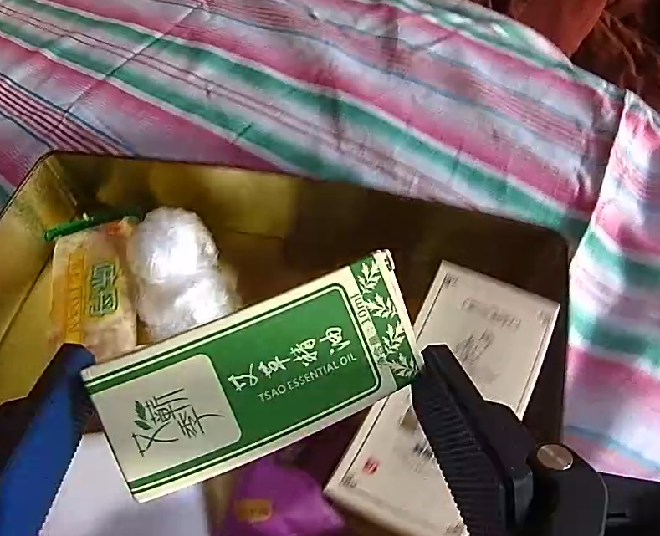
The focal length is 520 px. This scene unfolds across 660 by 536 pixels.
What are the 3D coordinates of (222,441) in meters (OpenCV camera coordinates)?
(-0.021, 0.036, 0.100)

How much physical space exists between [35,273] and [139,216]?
75mm

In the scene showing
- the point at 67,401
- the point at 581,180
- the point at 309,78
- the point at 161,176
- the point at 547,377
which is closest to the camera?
the point at 67,401

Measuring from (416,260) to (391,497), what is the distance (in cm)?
12.0

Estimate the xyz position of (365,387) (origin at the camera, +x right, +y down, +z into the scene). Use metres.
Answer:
(0.008, 0.026, 0.109)

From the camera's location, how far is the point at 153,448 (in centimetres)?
9.6

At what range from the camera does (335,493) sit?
16.1 cm

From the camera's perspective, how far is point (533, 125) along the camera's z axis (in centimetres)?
30.2

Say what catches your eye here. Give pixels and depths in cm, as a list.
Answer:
- white box [499, 338]: 18.1 cm

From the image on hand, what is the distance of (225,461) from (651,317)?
0.773 ft

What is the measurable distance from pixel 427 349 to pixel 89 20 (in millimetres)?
475

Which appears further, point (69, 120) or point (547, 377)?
point (69, 120)

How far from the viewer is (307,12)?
0.379 m

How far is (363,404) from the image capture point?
10.9 cm

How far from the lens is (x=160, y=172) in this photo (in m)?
0.249

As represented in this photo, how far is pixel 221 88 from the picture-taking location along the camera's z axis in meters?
0.341

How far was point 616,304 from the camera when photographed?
24.7 cm

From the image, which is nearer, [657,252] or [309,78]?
[657,252]
